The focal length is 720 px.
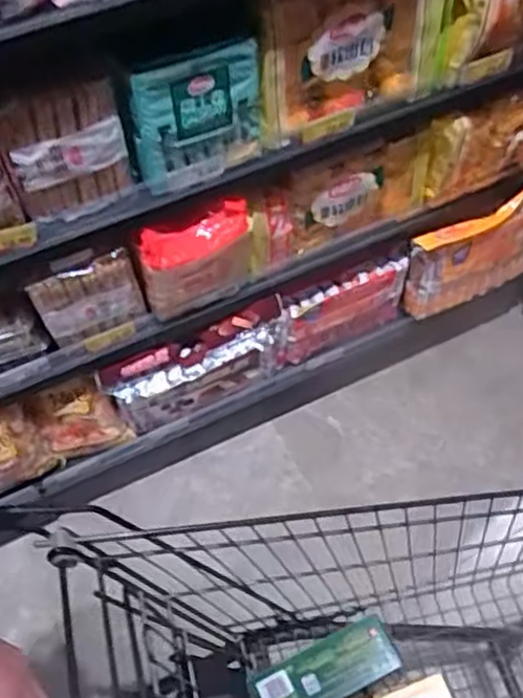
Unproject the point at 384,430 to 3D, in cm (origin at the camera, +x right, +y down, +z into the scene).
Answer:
(26.7, 17.8, 156.2)

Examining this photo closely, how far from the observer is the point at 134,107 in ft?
3.208

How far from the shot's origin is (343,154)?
3.963ft

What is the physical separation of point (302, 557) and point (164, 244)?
0.547 m

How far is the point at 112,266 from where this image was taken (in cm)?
112.9

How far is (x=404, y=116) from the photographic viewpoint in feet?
3.911

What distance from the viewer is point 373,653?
83.1cm

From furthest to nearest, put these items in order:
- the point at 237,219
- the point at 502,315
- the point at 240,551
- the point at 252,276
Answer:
the point at 502,315 → the point at 252,276 → the point at 237,219 → the point at 240,551

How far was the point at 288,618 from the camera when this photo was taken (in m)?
0.957

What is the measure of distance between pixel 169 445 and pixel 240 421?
0.541 ft

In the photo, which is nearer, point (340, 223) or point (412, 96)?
point (412, 96)

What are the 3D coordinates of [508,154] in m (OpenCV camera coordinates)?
(0.449, -0.350, 1.341)

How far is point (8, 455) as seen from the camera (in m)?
1.290

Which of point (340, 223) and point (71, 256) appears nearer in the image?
point (71, 256)

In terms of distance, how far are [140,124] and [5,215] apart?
0.222 metres

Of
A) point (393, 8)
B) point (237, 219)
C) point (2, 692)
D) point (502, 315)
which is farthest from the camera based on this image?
point (502, 315)

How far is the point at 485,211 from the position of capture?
56.59 inches

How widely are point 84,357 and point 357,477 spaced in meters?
0.601

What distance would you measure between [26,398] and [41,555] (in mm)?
371

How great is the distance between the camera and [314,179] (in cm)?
120.6

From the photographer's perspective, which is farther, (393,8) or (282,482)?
(282,482)

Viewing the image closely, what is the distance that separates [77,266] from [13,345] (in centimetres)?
19.0

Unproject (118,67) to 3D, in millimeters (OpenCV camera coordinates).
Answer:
(-174, -342, 924)
